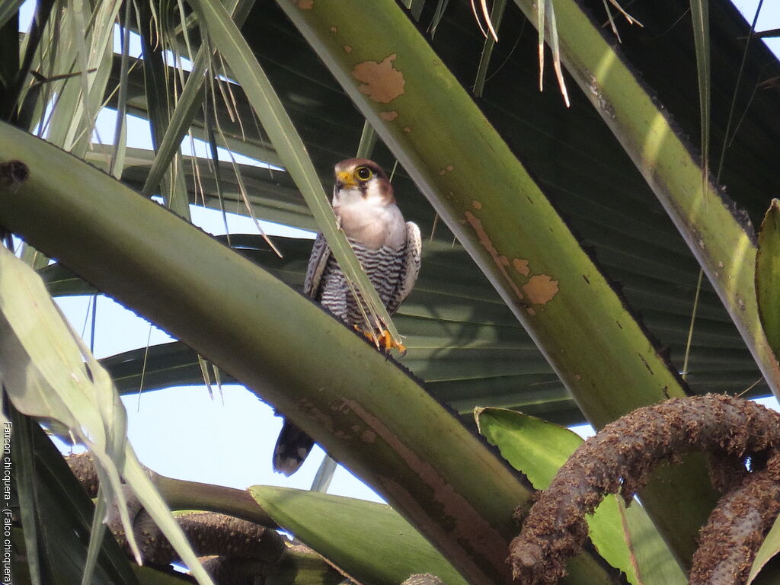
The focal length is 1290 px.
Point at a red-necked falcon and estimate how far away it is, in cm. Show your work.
Pixel: (375, 257)
Edge pixels: (290, 474), (386, 174)
Apparent span = sqrt((386 - 290)^2 + (474 - 174)^2) = 315 px
True span: about 28.0 cm
Depth = focal length * true span / apparent span = 1290 * 28.0 / 315 = 114.7 cm
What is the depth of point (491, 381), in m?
0.898
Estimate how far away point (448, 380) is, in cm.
89.9
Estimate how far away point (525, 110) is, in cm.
81.2
